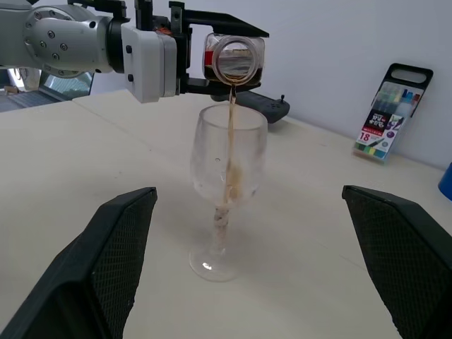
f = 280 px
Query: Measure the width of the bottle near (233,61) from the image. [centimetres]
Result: 5.2 centimetres
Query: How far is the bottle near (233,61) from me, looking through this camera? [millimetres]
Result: 233 millimetres
